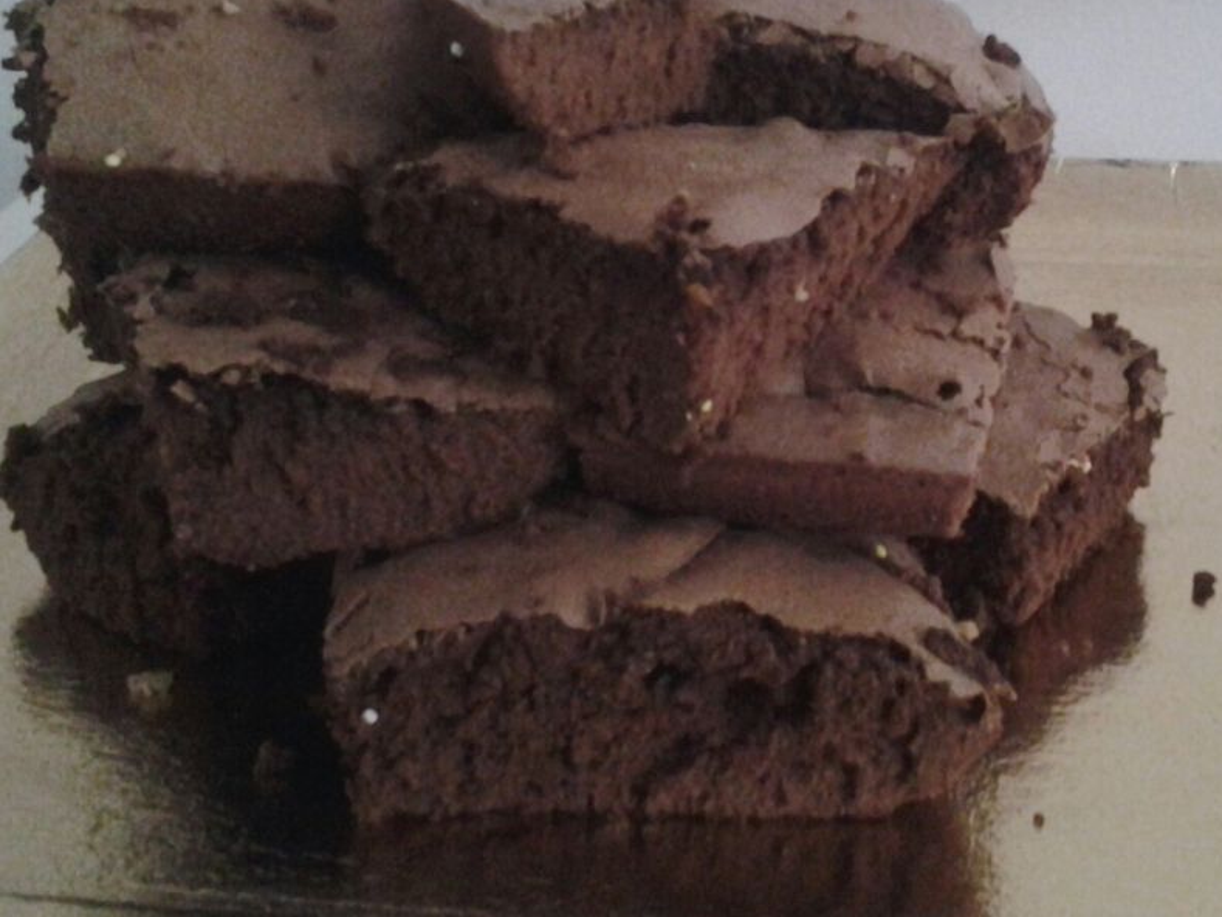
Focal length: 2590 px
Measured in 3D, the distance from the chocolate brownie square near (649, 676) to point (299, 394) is 3.9 cm.
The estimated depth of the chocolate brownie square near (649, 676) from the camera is 22.9 cm.
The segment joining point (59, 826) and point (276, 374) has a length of 4.4 cm.
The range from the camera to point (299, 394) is 22.5 cm.
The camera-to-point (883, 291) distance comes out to 24.7 cm.
